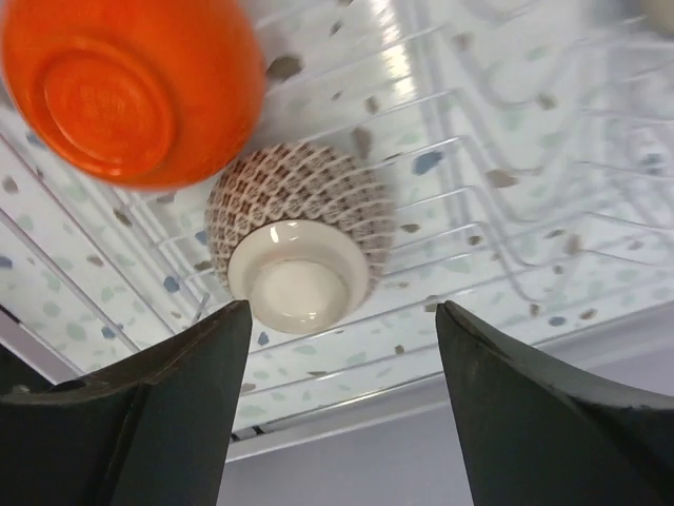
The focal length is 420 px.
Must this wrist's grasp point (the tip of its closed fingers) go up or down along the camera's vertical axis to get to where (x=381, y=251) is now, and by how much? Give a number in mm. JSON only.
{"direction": "up", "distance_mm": 22}

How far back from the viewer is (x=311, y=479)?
1.383ft

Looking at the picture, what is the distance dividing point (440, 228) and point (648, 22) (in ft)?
0.532

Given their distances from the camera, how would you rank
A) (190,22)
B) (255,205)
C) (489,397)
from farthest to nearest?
(255,205) → (190,22) → (489,397)

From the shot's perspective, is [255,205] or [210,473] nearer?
[210,473]

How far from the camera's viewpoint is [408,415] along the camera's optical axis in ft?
1.412

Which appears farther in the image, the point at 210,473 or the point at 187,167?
the point at 187,167

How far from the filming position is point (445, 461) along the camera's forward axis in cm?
38.4

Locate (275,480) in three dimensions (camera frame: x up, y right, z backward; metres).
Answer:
(-0.233, -0.074, -0.435)

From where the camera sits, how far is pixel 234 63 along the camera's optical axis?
0.567 ft

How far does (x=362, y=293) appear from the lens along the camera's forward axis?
0.230m

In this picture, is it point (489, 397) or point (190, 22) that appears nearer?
point (489, 397)

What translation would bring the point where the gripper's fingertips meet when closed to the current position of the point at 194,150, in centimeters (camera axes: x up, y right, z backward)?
(6.4, -6.3, -2.7)

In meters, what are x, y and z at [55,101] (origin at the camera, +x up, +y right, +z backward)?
(0.059, -0.108, -0.152)

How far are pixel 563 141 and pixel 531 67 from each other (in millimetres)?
55

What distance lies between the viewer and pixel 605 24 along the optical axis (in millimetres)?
225

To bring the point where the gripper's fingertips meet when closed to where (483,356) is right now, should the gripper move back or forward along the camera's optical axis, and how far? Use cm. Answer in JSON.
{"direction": "back", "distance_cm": 4.9}

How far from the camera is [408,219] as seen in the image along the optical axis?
0.290 metres

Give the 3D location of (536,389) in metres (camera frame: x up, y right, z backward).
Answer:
(-0.023, 0.034, -0.073)

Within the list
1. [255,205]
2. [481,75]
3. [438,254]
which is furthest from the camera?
[438,254]

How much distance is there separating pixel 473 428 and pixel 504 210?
0.213m

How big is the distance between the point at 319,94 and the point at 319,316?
0.412 feet

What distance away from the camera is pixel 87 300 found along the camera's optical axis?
1.020 ft

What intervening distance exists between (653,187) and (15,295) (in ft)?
1.536

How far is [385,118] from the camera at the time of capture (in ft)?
0.811

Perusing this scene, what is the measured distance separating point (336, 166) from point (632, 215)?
22.9 centimetres

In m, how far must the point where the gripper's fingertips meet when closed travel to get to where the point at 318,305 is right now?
0.071
